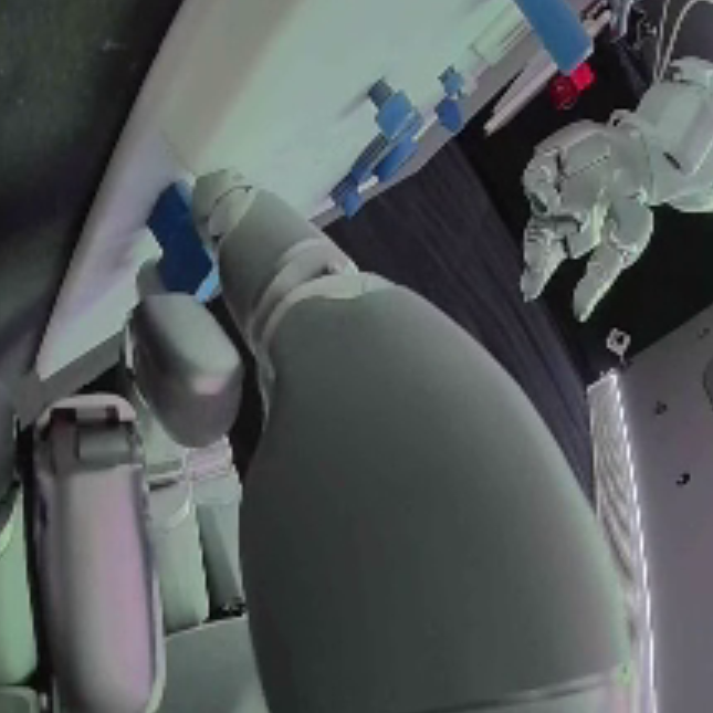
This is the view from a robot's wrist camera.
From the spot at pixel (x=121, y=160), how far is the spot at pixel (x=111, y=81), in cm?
2.4 cm
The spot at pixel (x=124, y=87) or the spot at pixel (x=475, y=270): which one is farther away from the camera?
the spot at pixel (x=475, y=270)
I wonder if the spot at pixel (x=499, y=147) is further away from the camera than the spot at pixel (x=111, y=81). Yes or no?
yes
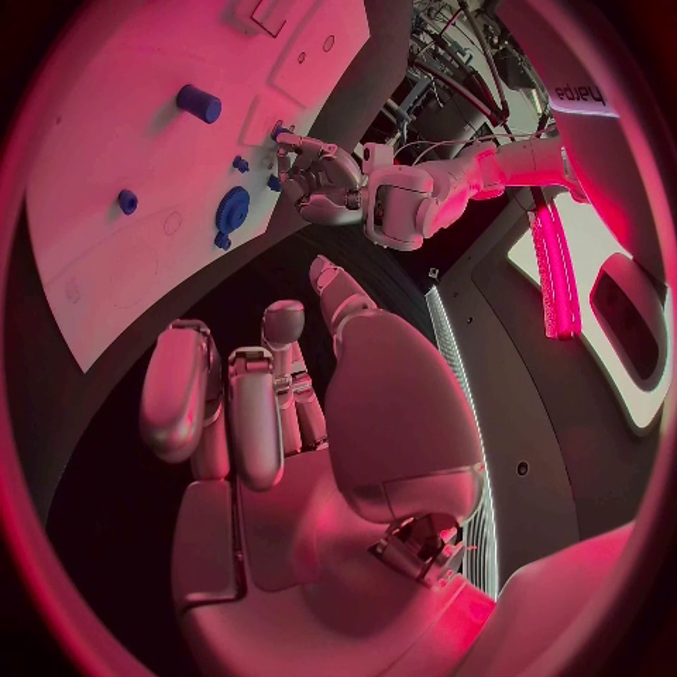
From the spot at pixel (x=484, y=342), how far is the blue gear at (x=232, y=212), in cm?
213.4 cm
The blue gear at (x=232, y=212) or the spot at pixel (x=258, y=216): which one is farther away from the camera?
the spot at pixel (x=258, y=216)
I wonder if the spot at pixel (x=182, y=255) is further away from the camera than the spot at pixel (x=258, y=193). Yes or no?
no
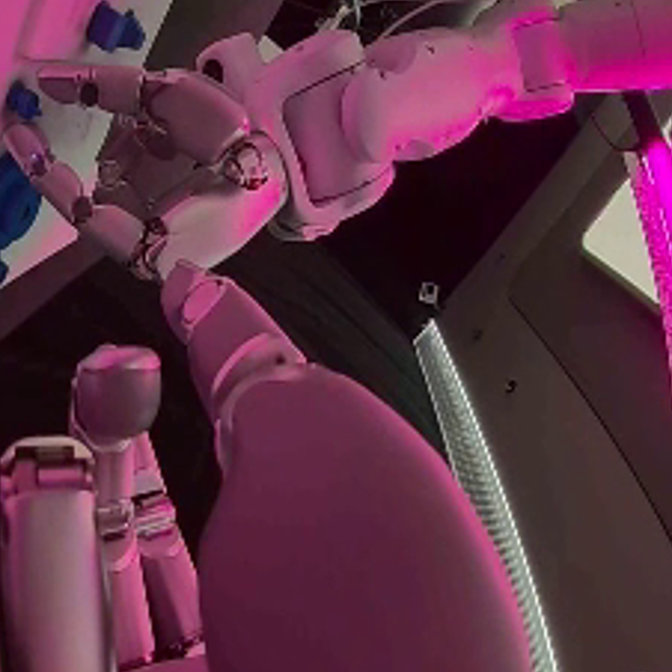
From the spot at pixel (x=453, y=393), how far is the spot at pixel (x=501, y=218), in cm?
129.0 cm
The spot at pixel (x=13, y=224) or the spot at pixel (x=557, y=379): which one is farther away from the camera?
the spot at pixel (x=557, y=379)
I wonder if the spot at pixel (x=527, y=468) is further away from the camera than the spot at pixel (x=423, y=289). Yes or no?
no
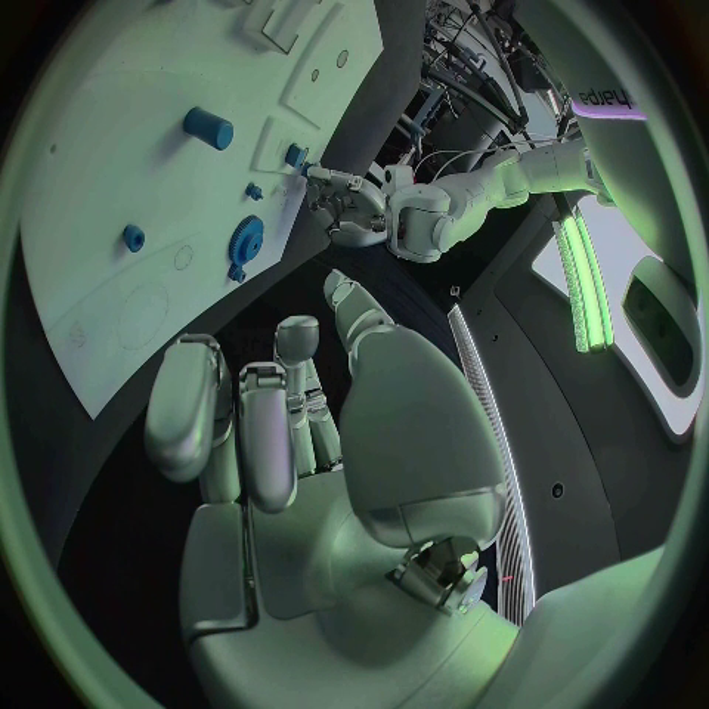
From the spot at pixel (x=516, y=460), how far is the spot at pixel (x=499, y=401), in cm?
48.4 cm
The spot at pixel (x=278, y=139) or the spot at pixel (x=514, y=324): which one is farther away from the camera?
the spot at pixel (x=514, y=324)
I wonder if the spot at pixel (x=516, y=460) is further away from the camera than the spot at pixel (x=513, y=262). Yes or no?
no
